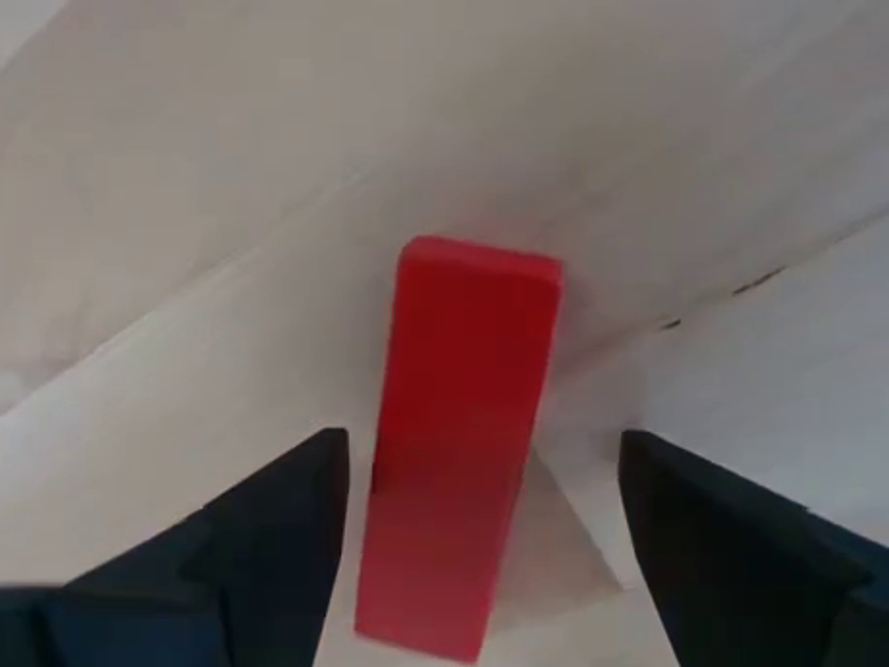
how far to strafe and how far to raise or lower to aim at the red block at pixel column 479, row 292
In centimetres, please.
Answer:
left 0.4, then up 3.1
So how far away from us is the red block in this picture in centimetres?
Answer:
9.0
